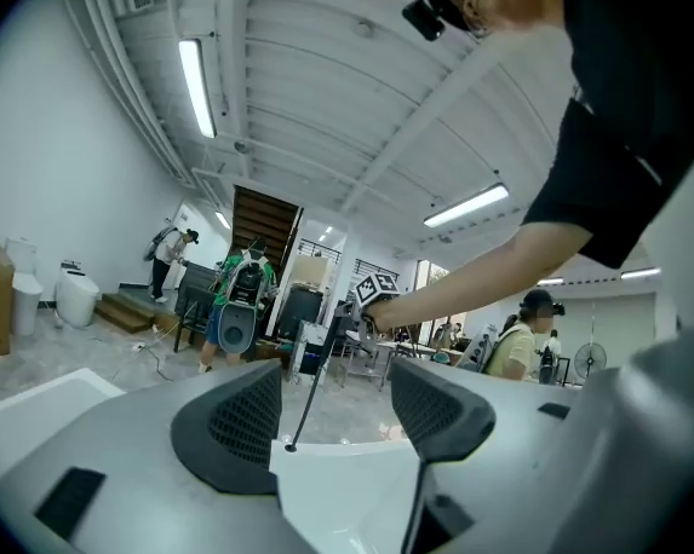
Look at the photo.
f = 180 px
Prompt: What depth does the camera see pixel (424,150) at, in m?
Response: About 1.66 metres.

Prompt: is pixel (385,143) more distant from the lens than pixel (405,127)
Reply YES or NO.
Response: YES.

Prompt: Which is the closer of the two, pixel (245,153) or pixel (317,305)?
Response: Pixel (245,153), I think.

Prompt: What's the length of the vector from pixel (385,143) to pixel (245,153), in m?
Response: Around 1.64 metres.

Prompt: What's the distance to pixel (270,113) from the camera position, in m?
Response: 1.52 metres from the camera.

